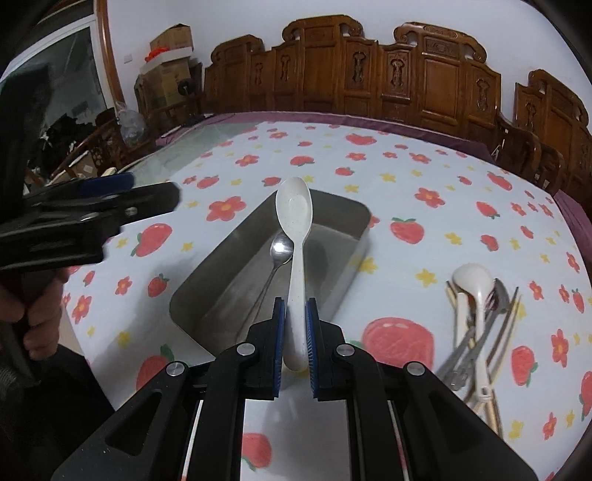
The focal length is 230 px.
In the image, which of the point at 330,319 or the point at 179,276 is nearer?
the point at 330,319

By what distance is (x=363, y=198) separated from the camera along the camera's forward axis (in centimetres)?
33.9

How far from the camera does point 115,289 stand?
10.19 inches

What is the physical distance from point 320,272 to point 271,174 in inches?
9.94

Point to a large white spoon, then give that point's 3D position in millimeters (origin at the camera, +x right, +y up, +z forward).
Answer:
(295,207), at (0, 34, 185)

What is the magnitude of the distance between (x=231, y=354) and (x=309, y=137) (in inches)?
22.86

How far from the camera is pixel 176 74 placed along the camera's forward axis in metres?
1.27

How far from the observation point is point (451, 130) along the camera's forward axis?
0.85m

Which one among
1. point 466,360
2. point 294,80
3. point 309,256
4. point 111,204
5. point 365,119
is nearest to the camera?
point 111,204

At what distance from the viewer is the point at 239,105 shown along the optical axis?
4.670 ft

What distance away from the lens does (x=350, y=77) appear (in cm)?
98.9

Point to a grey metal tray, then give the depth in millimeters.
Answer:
(333, 207), 268 millimeters

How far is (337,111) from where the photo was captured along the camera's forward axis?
3.702 ft

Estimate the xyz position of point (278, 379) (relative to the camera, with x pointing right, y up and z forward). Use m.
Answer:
(-0.006, -0.047, 0.072)

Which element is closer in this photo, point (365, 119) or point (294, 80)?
point (365, 119)

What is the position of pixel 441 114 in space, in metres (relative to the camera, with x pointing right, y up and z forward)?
(0.756, 0.695, 0.841)

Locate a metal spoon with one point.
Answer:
(281, 248)

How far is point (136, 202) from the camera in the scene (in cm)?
9.4

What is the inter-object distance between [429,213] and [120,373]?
0.47 meters

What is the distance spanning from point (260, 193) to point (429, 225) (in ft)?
0.90
